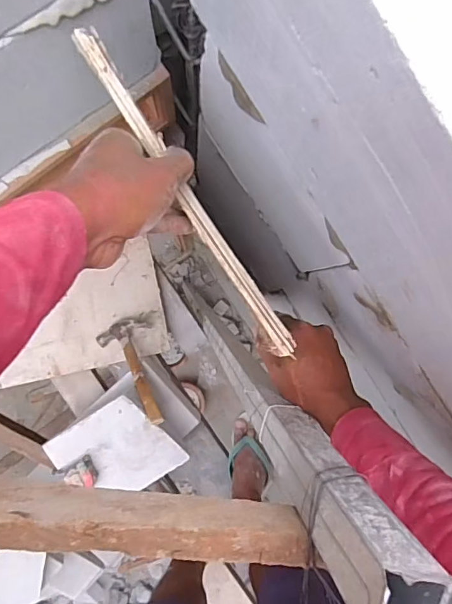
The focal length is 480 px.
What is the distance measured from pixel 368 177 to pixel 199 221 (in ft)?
0.51

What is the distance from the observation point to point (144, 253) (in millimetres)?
1166

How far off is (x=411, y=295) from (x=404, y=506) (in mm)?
165

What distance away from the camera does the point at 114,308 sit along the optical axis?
117.1 cm

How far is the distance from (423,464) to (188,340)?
0.86m

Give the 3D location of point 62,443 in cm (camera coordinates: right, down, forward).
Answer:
(-36.0, 31.2, 104.2)

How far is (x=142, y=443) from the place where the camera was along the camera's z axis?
1037 millimetres

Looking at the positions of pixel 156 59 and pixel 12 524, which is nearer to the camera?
pixel 12 524

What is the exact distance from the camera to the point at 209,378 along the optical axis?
1.21 m

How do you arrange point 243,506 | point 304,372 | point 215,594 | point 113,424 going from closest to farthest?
1. point 243,506
2. point 304,372
3. point 113,424
4. point 215,594

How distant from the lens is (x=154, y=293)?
117.3 centimetres

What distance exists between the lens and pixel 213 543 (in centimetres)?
27.1

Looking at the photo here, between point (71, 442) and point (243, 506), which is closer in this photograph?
point (243, 506)

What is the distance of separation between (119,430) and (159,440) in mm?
92

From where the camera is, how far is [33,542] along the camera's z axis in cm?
24.4

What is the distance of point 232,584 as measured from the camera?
118.6cm

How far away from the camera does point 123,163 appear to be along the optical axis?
0.33 m

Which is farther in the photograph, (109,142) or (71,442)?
(71,442)

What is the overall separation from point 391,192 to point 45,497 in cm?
26.2

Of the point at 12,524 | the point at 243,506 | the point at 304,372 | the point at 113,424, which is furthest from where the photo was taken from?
the point at 113,424

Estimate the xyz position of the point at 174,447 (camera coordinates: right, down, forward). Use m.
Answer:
(-0.113, 0.316, 1.029)

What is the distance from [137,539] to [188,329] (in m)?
0.95

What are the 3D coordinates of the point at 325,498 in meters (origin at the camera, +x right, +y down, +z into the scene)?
(0.060, 0.120, 0.285)
